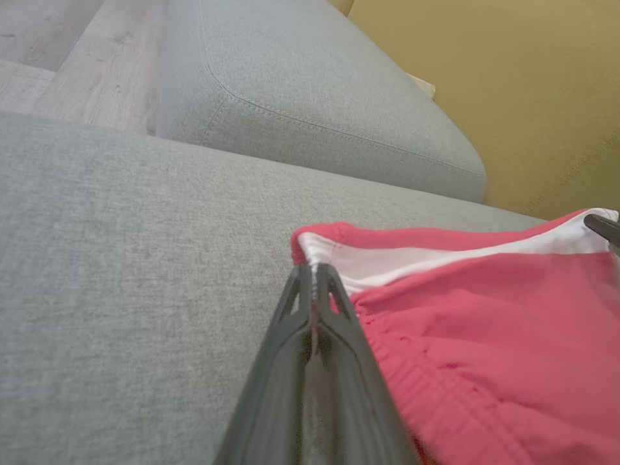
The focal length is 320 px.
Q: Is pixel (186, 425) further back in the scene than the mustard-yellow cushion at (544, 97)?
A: No.
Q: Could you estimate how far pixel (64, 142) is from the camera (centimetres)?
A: Approx. 15.5 centimetres.
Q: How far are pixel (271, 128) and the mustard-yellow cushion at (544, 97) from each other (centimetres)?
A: Approx. 54.2 centimetres.
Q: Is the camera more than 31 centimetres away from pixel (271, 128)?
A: Yes.
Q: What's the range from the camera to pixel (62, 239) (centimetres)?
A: Approx. 11.3 centimetres.
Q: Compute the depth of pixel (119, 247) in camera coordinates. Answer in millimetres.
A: Approx. 121 millimetres.
